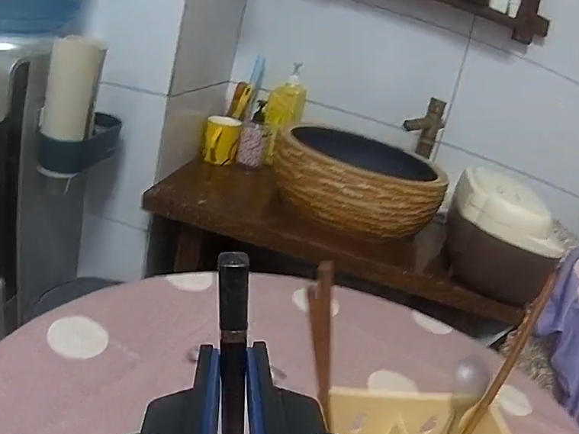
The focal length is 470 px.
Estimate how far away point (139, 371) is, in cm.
47.3
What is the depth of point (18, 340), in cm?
46.5
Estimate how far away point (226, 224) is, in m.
0.879
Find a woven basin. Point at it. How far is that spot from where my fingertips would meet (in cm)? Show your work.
Where the fingertips would meet: at (232, 360), depth ≈ 13.1 cm
Woven basin: at (361, 184), depth ≈ 81.2 cm
Ahead = object depth − fingertip depth = 81.2 − 13.1 = 68.1 cm
Right of the fingertips ≈ 22.9 cm
Down from the fingertips ≈ -13.1 cm
Straight-line distance = √(ahead² + right² + down²) = √(68.1² + 22.9² + (-13.1)²) = 73.0 cm
